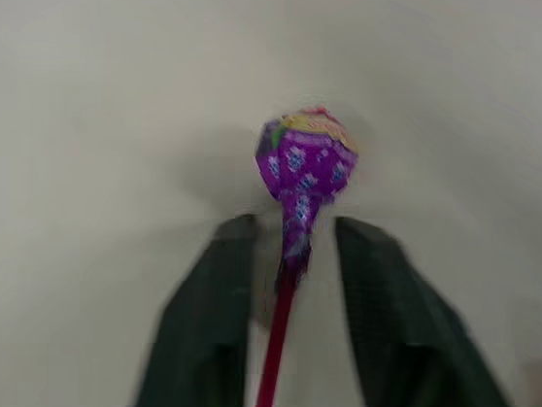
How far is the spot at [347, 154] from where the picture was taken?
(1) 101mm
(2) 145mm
(1) 101mm
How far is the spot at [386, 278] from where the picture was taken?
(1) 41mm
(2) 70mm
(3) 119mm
(2) 70mm
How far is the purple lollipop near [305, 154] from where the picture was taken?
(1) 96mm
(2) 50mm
(1) 96mm
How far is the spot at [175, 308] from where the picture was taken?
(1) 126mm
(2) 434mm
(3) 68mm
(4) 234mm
(3) 68mm
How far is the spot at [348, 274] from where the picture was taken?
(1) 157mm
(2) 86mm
(2) 86mm
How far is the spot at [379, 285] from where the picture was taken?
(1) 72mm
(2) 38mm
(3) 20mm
(1) 72mm
